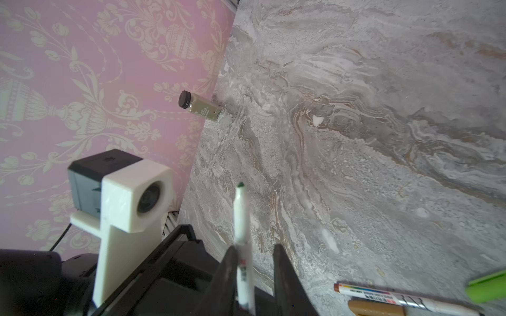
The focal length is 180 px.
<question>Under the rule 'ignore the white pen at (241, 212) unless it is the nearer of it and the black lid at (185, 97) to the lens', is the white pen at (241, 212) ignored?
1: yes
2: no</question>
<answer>2</answer>
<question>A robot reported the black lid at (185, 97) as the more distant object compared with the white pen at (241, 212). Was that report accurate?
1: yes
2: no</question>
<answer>1</answer>
